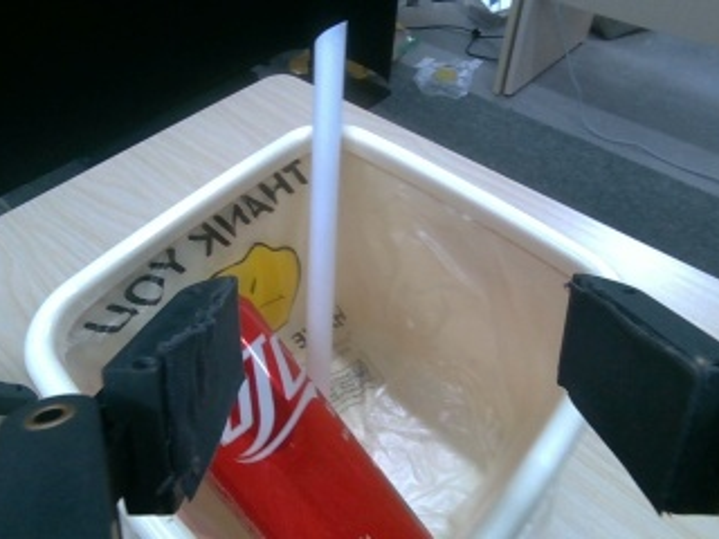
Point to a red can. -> column 290, row 450
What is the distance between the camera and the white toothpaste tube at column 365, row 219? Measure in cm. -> not in frame
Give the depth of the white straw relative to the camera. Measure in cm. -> 21.0
